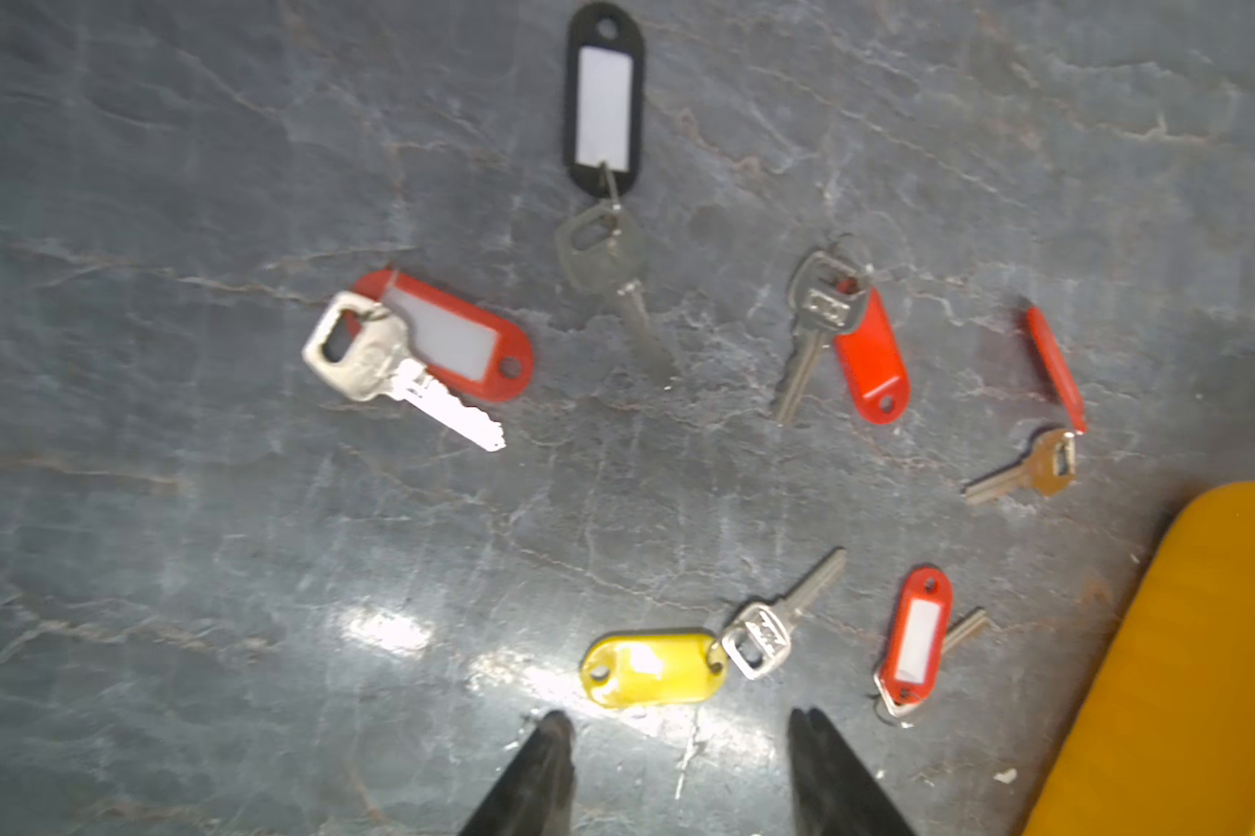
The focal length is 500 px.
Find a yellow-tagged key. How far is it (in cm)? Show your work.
Location: (667, 668)
Opposite edges: (580, 675), (725, 663)
Size in pixels = √((725 − 580)² + (675 − 663)²) = 145 px
True size ≈ 4.9 cm
Depth = focal length × true size / size in pixels = 500 × 4.9 / 145 = 16.9 cm
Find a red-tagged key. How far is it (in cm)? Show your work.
Location: (475, 350)
Opposite edges: (427, 364), (458, 298)
Size in pixels = √((458 − 427)² + (364 − 298)²) = 73 px
True size ≈ 1.9 cm
Depth = focal length × true size / size in pixels = 500 × 1.9 / 73 = 13.0 cm
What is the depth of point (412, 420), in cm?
14.0
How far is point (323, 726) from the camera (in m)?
0.142
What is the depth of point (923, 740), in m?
0.198
